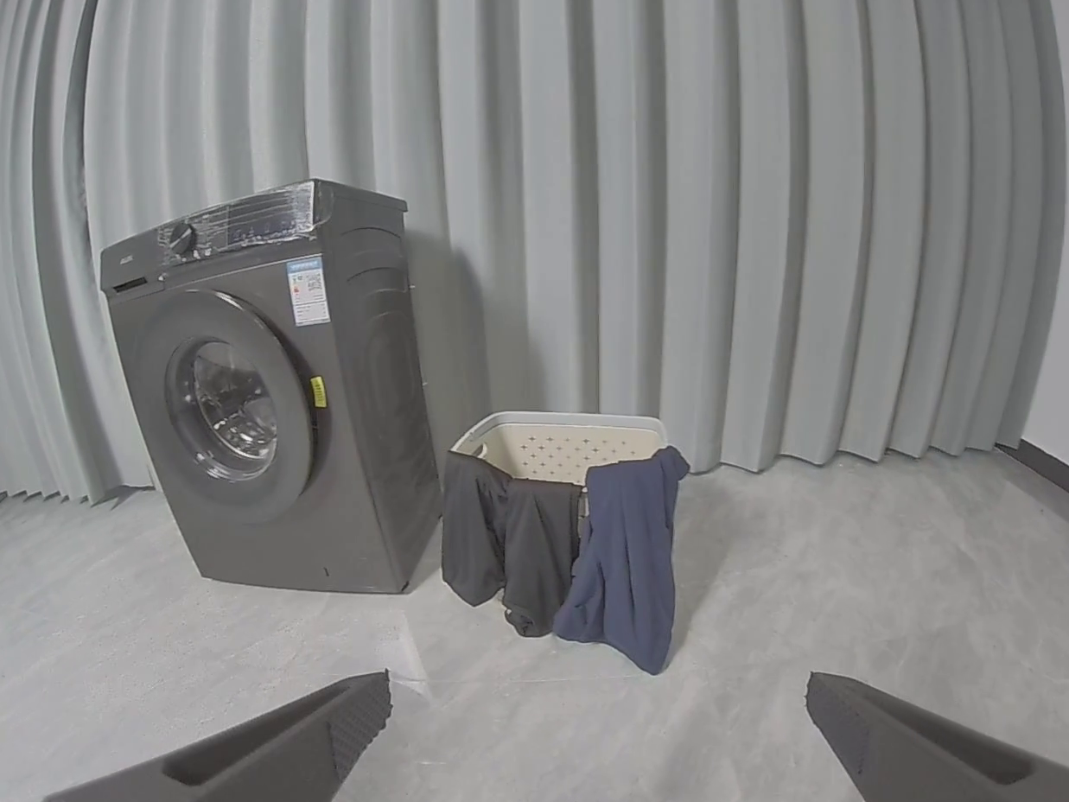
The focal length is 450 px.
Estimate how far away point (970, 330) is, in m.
1.25
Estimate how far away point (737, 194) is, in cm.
110.5
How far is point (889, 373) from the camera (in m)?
1.28
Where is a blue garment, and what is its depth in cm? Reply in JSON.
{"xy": [619, 602], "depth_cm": 69.3}
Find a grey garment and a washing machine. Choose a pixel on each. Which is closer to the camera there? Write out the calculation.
Grey garment: at (510, 533), depth ≈ 73.3 cm
Washing machine: at (262, 316), depth ≈ 66.0 cm
Compare the depths: 66.0 < 73.3
Closer: washing machine
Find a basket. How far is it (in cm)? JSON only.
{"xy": [538, 446], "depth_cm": 97.7}
